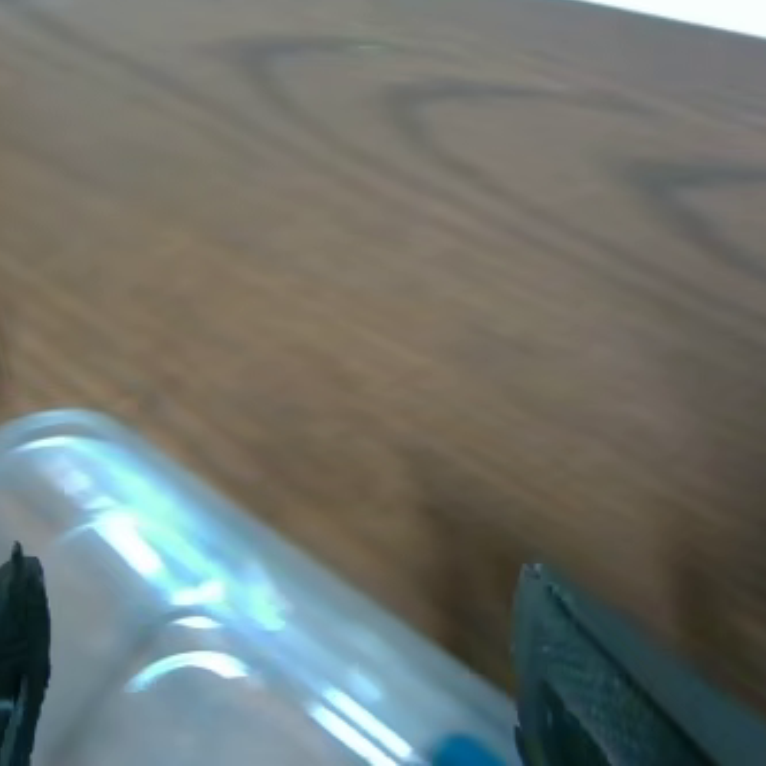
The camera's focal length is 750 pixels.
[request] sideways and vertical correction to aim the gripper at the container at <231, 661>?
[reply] left by 1.4 centimetres, down by 9.6 centimetres
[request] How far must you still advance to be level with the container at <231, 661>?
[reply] 8.2 centimetres
